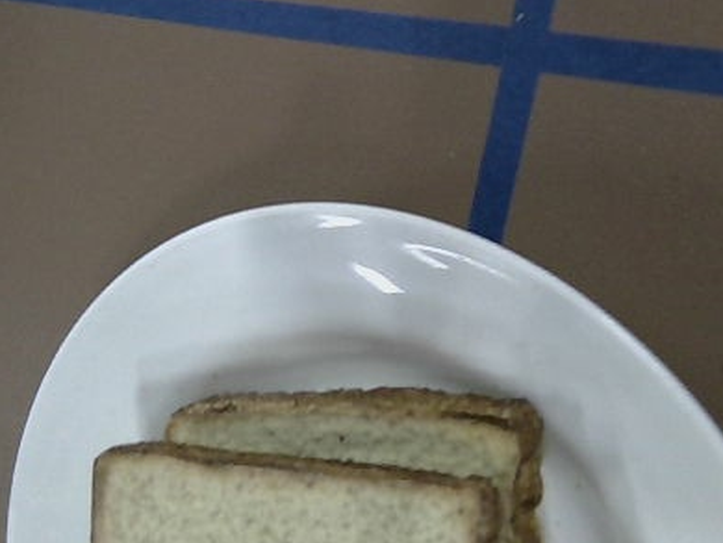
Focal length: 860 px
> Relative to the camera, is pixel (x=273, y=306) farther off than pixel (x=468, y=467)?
Yes
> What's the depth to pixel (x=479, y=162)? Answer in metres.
0.225
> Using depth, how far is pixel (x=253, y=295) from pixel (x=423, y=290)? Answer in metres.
0.048
